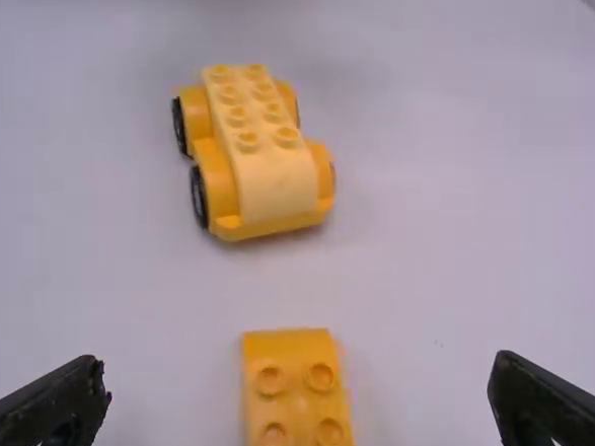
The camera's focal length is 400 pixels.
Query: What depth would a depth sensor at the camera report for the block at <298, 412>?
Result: 12.1cm
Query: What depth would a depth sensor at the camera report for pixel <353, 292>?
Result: 17.9cm
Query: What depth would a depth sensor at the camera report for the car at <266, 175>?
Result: 16.1cm
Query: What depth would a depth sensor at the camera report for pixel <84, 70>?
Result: 24.2cm
